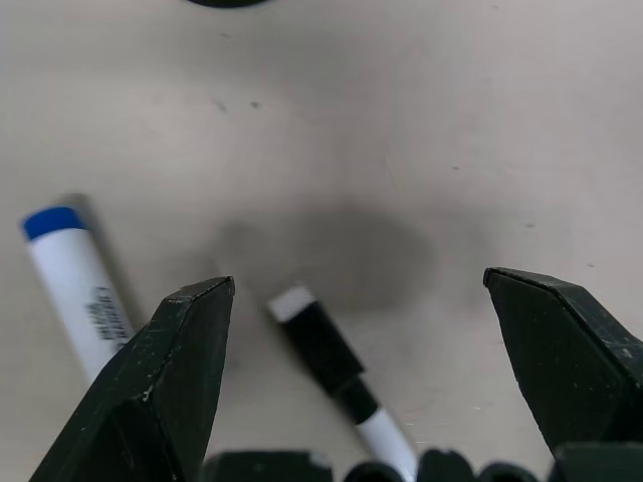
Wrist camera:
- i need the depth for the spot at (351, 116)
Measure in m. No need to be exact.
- 0.13 m
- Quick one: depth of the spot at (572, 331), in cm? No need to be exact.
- 7 cm
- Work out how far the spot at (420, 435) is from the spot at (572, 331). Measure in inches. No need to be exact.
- 3 in
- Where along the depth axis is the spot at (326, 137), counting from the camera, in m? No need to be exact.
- 0.13 m
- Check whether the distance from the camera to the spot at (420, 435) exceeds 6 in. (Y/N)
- N
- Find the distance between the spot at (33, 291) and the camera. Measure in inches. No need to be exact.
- 5 in
